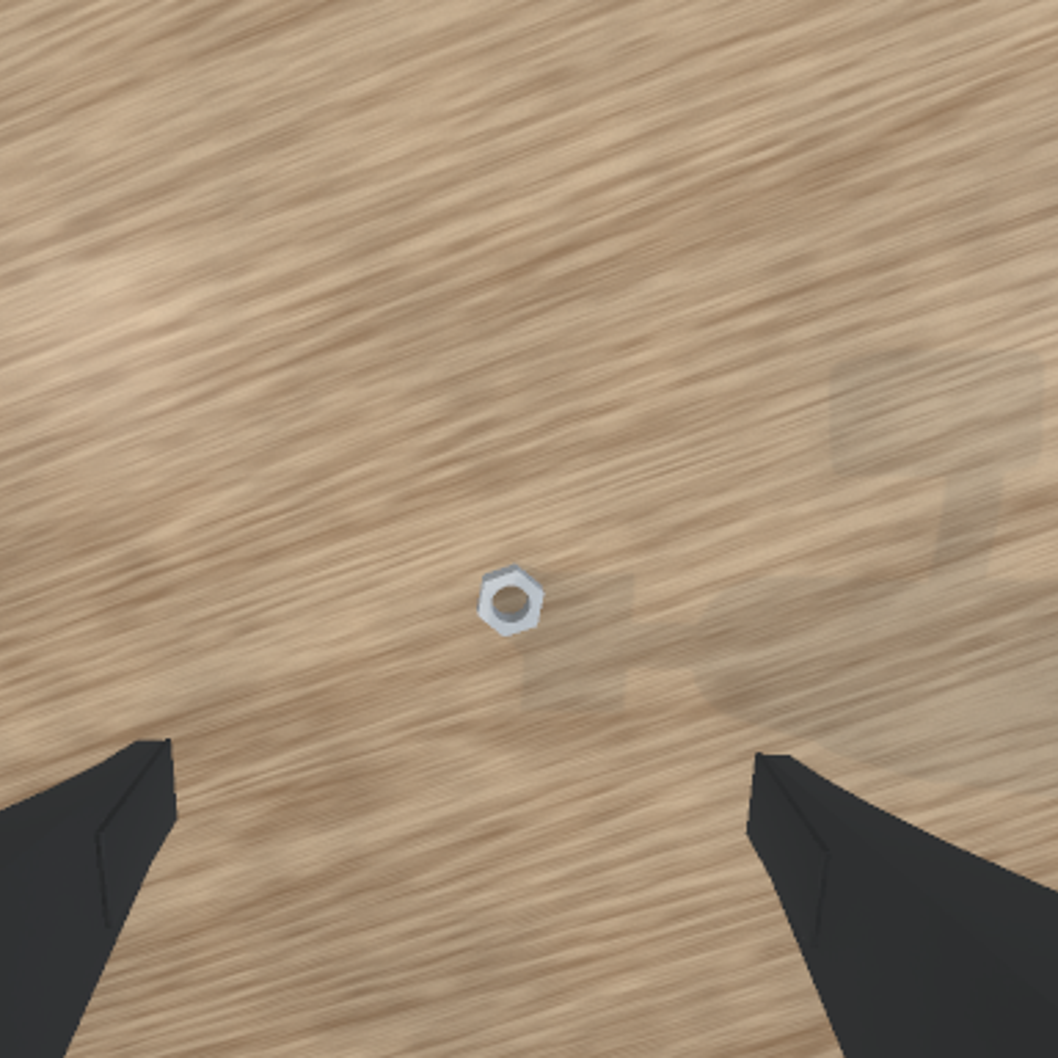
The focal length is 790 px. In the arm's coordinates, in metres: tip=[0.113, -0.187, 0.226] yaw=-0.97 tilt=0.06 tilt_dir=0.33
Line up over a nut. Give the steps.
Nut: at (516, 618)
Spot straight below the gripper: (457, 579)
Gap right in the picture ≈ 0.018 m
Gap up in the picture ≈ -0.010 m
Picture right, in the arm's axes = (cos(yaw), sin(yaw)) = (cos(-0.97), sin(-0.97)) = (0.565, -0.825)
Picture up, in the arm's axes = (-sin(yaw), cos(yaw)) = (0.825, 0.565)
Move = gap right · picture right + gap up · picture up = 0.018 · (0.565, -0.825) + (-0.010) · (0.825, 0.565) = (0.002, -0.020) m
New position = tip + move = (0.113, -0.187) + (0.002, -0.020) = (0.115, -0.207) m
Length of the move = √(0.002² + (-0.020)²) = 0.02010 m
Already lined up (within 0.02 m)? 0.02010 ≥ 0.02, so no
